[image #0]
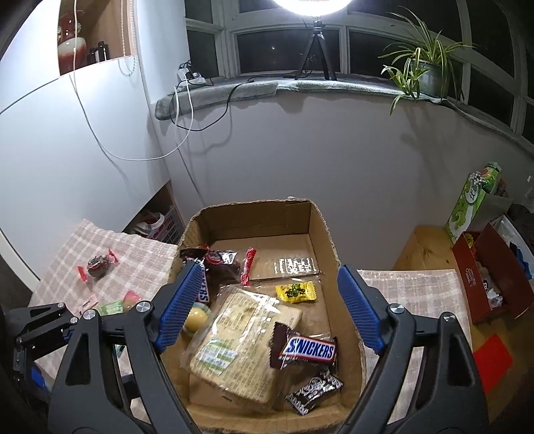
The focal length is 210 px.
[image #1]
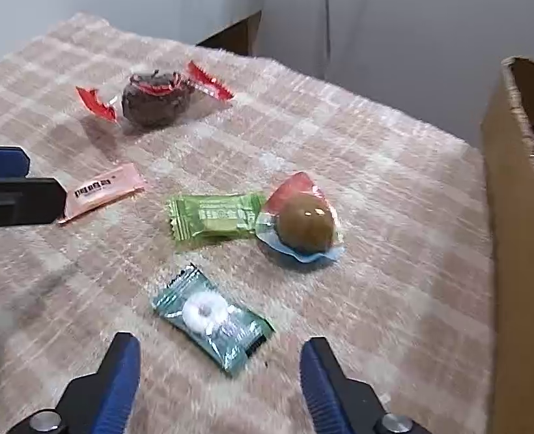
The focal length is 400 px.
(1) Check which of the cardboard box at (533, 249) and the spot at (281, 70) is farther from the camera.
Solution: The spot at (281, 70)
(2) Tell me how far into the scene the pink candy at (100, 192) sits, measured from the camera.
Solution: 19.2 centimetres
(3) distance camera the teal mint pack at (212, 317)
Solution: 14.9 centimetres
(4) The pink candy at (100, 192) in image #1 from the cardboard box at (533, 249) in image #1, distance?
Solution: 19.8 centimetres
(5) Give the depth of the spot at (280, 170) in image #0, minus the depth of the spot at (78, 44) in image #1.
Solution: 30.2 centimetres
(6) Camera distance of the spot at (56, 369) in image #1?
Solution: 13.3 centimetres
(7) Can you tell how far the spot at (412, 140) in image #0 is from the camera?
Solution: 44.0 centimetres
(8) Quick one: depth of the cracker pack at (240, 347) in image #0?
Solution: 15.1 centimetres
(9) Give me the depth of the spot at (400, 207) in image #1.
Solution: 19.8 centimetres
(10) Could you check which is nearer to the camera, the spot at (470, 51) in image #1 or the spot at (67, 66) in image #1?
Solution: The spot at (67, 66) in image #1
